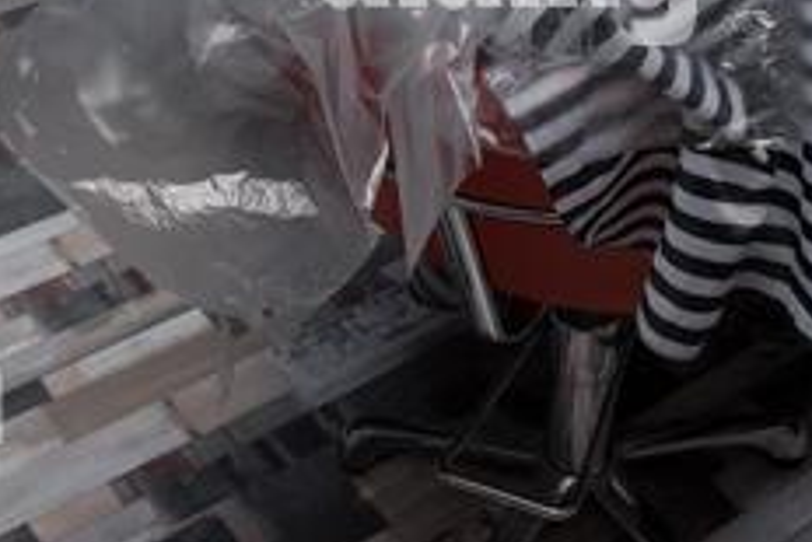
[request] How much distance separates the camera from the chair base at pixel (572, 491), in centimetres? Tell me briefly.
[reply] From the lens, the chair base at pixel (572, 491) is about 218.3 cm away.
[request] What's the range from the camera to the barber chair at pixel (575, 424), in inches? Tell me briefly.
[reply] Measured from the camera, the barber chair at pixel (575, 424) is 86.7 in away.
